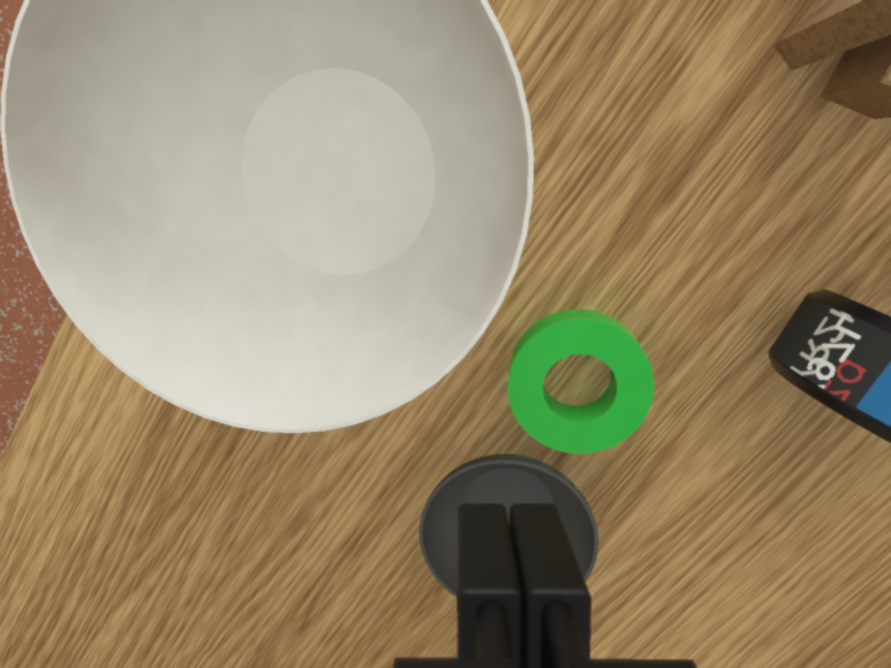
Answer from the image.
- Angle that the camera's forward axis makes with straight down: 18 degrees
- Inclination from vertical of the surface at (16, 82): 1 degree
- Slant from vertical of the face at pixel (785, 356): 2 degrees
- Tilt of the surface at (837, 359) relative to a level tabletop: 60 degrees
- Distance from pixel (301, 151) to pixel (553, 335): 5.4 in
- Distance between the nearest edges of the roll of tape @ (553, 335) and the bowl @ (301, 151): 1.6 in
